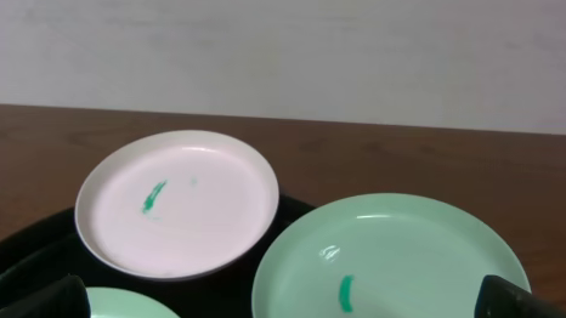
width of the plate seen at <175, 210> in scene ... 17.9 centimetres.
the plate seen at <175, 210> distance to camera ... 36.7 centimetres.
